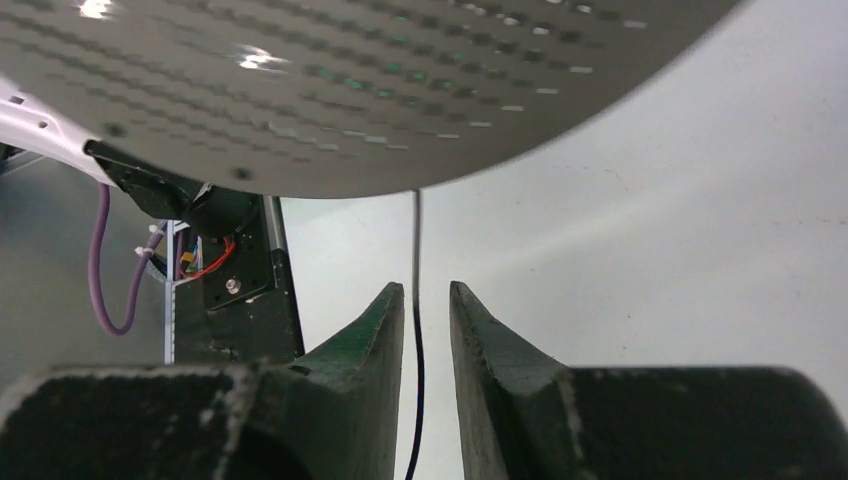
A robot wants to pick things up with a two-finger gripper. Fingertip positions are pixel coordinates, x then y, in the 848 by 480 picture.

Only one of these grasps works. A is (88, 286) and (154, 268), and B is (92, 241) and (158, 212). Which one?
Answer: A

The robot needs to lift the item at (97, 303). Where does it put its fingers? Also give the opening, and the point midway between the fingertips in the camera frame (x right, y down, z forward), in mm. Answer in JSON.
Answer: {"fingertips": [[86, 294], [156, 266]], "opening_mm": 87, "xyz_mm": [-329, 42, 457]}

